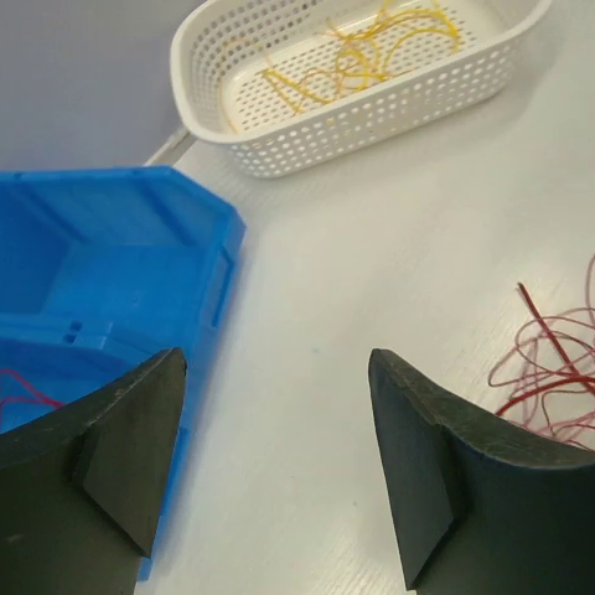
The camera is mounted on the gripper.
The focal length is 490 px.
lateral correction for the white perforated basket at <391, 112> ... right
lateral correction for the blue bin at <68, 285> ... left
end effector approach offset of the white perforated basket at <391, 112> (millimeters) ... 333
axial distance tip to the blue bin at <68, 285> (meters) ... 0.260
